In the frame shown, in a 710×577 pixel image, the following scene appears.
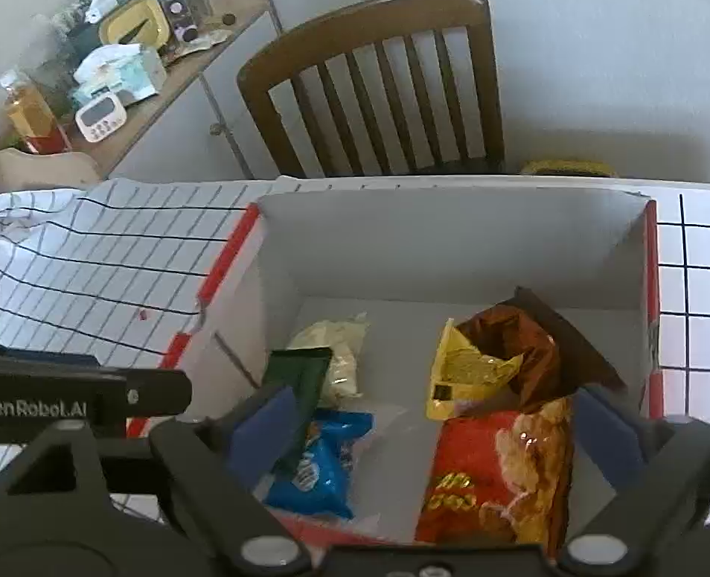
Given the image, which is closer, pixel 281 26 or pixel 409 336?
pixel 409 336

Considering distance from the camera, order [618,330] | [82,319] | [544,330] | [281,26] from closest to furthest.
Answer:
[544,330], [618,330], [82,319], [281,26]

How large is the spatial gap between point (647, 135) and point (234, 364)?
3.497 ft

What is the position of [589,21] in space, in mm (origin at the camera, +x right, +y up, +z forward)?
(445, 524, 922)

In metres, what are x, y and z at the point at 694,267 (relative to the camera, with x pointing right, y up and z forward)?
(0.260, 0.014, 0.370)

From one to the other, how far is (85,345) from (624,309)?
509 millimetres

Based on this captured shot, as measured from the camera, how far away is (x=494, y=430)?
277 mm

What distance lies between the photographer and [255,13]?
3.432 feet

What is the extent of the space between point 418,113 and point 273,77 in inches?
11.83

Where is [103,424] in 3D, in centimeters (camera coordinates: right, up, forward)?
(-8.1, -4.3, 16.0)

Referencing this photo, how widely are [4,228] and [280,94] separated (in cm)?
53.4

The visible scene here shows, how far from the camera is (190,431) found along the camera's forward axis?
92 mm

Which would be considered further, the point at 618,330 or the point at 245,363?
the point at 245,363

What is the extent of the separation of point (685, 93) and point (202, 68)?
965 millimetres

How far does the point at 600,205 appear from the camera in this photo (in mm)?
311

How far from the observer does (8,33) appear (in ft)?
2.681

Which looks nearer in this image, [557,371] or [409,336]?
[557,371]

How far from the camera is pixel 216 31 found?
0.993m

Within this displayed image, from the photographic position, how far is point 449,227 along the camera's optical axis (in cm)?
36.8

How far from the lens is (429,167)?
1.089 meters

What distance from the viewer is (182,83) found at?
2.899 feet

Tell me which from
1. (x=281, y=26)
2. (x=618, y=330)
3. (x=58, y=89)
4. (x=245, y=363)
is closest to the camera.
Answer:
(x=618, y=330)

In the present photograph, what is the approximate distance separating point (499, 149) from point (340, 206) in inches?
29.65
